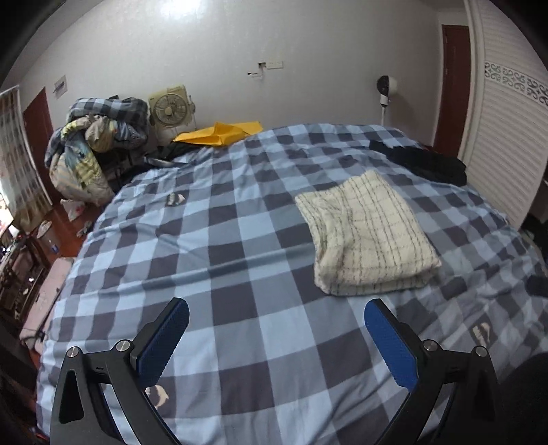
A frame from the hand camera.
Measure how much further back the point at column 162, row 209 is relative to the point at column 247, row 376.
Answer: 33.8 cm, approximately.
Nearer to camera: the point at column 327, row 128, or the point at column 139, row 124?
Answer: Pretty sure it's the point at column 327, row 128.
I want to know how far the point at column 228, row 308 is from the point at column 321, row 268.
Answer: My estimate is 16.8 cm.
